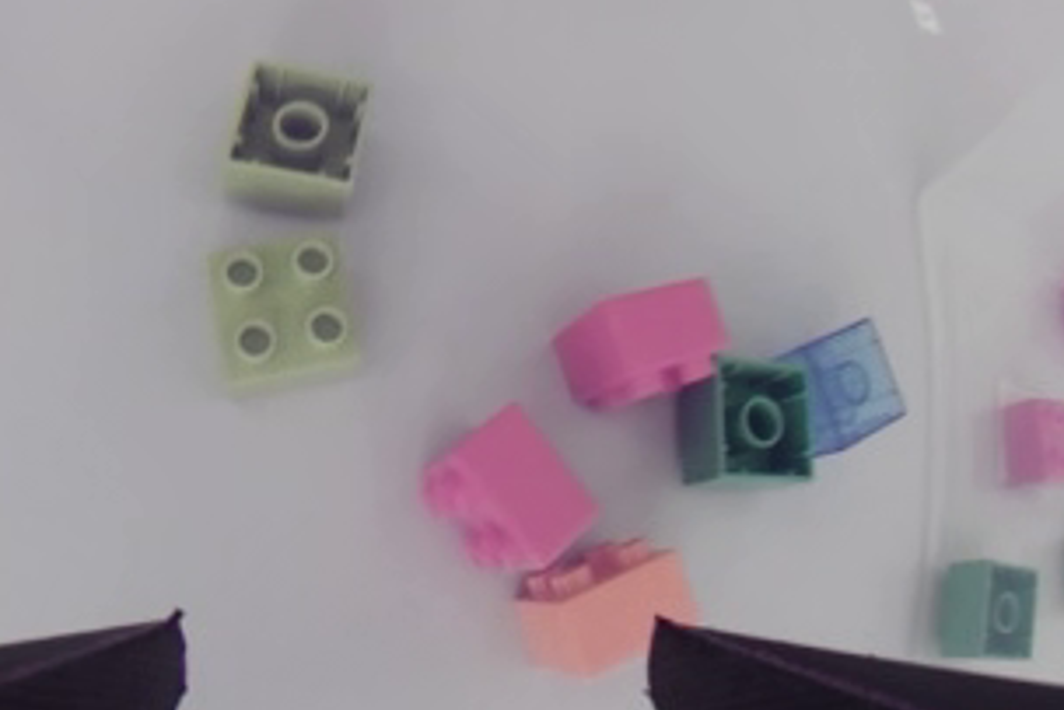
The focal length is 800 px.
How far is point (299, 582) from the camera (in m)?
0.185
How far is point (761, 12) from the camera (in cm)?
25.2
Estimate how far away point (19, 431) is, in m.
0.175
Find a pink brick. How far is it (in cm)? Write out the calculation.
Location: (502, 487)
Endpoints: (462, 442), (556, 560)
Span in pixels = sqrt((556 - 462)**2 + (560 - 442)**2) = 151 px
Real span ~ 3.2 cm
Depth = focal length * real span / span in pixels = 800 * 3.2 / 151 = 17.0 cm
